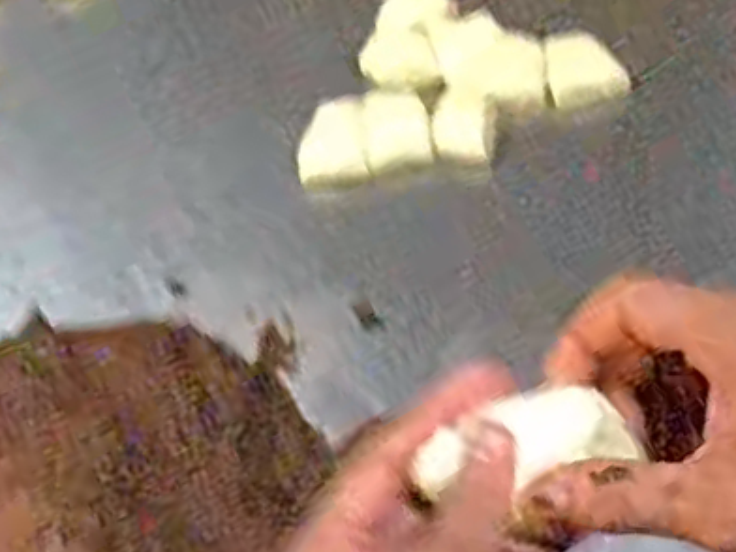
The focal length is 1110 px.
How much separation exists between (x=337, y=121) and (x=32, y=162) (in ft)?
0.723

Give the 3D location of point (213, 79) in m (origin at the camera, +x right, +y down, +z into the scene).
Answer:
(-0.112, -0.149, 0.856)

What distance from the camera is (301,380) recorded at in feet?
2.284

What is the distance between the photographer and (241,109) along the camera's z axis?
0.830 meters

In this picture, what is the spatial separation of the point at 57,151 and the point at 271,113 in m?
0.153

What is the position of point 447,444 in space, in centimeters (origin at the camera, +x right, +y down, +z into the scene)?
(2.7, 5.2, 36.0)

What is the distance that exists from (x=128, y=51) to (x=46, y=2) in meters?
0.085

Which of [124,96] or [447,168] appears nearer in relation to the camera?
[447,168]

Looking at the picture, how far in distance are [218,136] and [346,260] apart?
152mm

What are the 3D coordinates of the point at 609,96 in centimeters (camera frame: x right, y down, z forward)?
(17.1, -12.7, 76.6)

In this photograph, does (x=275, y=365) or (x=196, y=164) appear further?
(x=196, y=164)

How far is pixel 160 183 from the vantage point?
2.644ft

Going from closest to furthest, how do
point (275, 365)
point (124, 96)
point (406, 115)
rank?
1. point (275, 365)
2. point (406, 115)
3. point (124, 96)

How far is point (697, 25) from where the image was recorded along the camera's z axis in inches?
28.14

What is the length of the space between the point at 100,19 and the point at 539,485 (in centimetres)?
66.6

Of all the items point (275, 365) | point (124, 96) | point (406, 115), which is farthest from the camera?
point (124, 96)

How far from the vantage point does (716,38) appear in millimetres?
704

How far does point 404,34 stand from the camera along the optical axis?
2.693ft

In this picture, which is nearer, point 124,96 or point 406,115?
point 406,115

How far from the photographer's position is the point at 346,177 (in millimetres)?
765

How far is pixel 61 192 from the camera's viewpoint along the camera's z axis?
0.817 m

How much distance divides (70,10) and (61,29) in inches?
0.72

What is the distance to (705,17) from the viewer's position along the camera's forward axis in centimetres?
71.3
